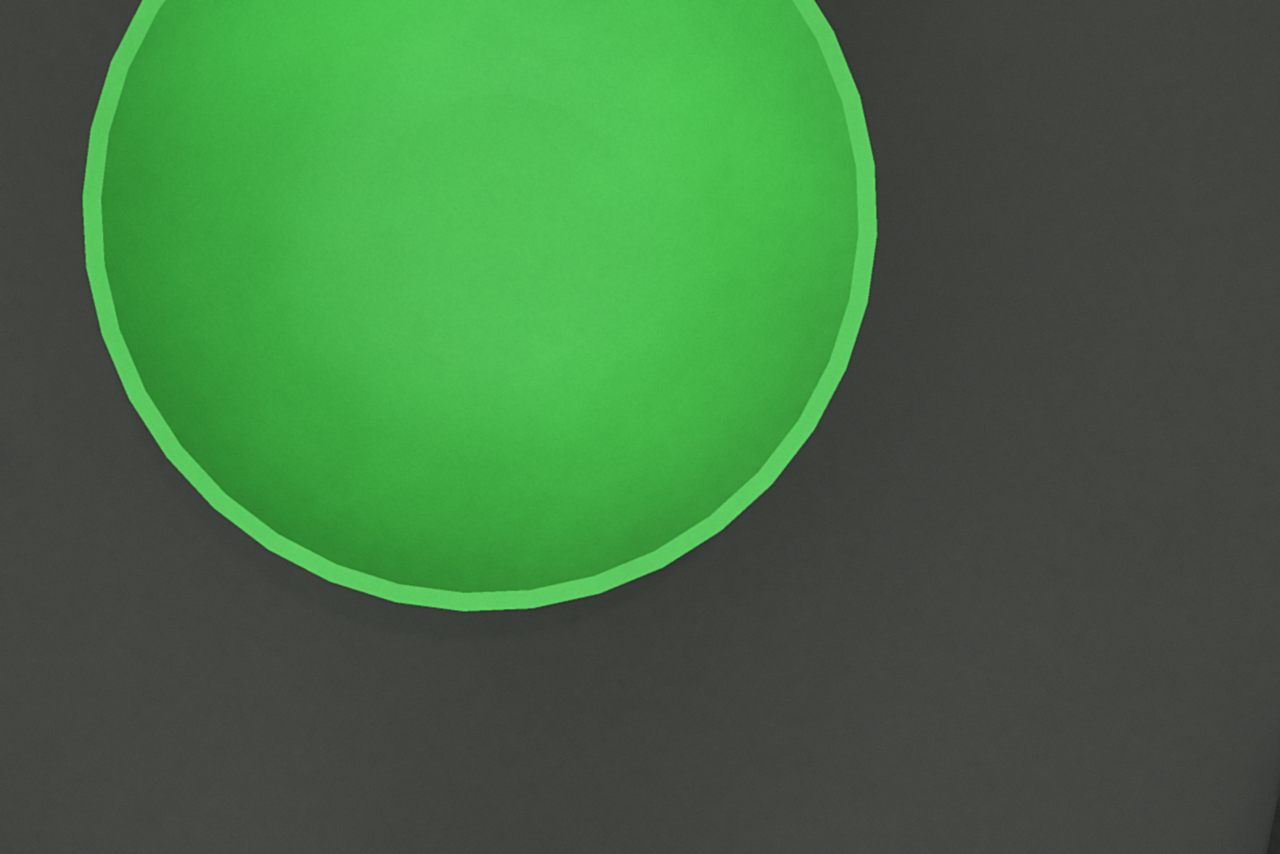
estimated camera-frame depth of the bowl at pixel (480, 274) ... 33.7 cm.
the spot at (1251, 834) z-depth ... 34.6 cm.
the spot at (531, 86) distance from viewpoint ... 33.6 cm.
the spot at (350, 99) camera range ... 33.3 cm.
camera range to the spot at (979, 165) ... 34.1 cm.
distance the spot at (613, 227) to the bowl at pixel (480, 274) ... 2.7 cm.
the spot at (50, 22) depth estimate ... 33.9 cm.
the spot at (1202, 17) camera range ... 33.9 cm.
